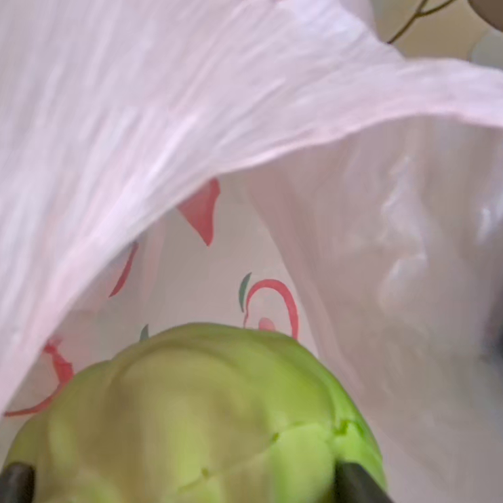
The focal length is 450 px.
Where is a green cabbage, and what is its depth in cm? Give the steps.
Location: (191, 388)
Edges: (35, 480), (384, 480)
Apparent size = 384 - 35 = 349 px
Physical size ~ 6.0 cm
Depth = focal length * physical size / apparent size = 450 * 6.0 / 349 = 7.7 cm
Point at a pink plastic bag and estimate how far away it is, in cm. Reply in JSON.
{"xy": [99, 70], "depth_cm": 7.8}
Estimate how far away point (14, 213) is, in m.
0.07
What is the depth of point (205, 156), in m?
0.08
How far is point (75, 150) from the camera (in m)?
0.07
